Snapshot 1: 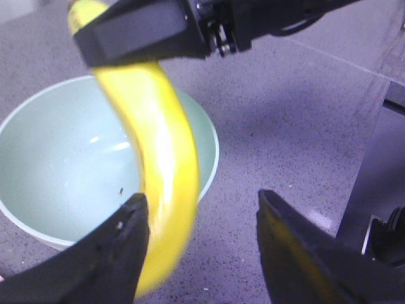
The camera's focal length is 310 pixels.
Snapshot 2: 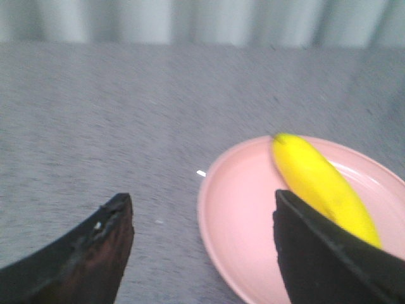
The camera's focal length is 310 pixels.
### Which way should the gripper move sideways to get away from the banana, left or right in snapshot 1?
Right.

